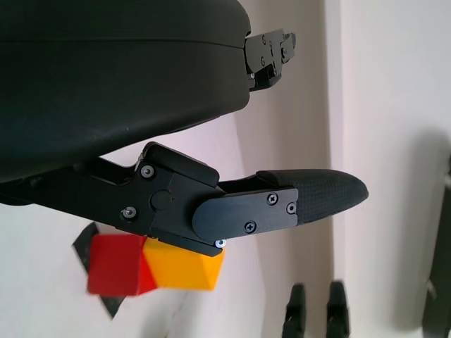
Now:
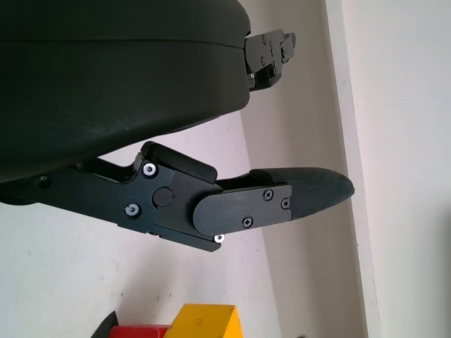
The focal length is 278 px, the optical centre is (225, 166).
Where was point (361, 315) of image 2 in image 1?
[329, 235]
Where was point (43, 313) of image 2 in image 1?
[18, 223]
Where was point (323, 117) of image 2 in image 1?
[312, 40]
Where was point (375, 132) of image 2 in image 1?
[365, 58]
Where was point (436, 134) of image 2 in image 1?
[425, 62]
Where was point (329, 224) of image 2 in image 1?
[308, 153]
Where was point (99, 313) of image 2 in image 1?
[79, 226]
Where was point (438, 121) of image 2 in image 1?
[430, 48]
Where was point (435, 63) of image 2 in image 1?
out of view
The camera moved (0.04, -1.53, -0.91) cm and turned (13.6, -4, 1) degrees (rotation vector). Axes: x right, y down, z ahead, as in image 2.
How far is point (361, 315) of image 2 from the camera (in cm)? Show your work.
Match in image 1: (329, 235)
Lens distortion: small
With the camera's turn undone = (329, 235) rotated by (-13.6, 4, -1) degrees = (365, 312)
Parallax in x = 365 − 361 = 4 px, too small to triangulate
Depth by eye ≈ 59.3 cm
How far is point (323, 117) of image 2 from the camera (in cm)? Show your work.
Match in image 1: (312, 40)
Lens distortion: small
With the camera's turn undone = (312, 40) rotated by (-13.6, 4, -1) degrees = (325, 110)
Parallax in y = 110 − 117 = -7 px, too small to triangulate
Depth by eye ≈ 52.6 cm
